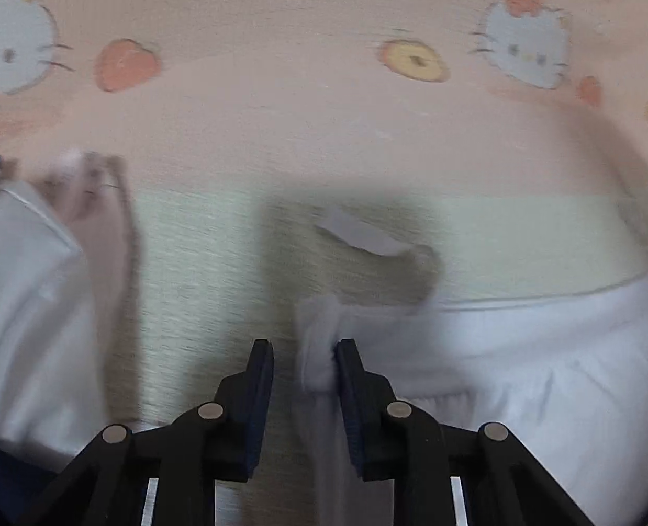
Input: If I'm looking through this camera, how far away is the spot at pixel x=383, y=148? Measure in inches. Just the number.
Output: 6.2
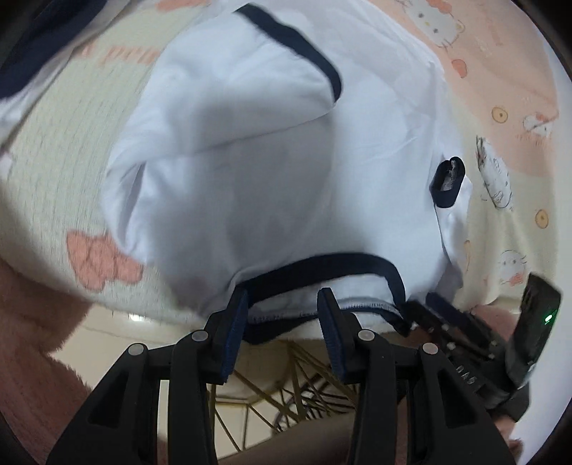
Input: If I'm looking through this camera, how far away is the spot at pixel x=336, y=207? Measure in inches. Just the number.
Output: 5.8
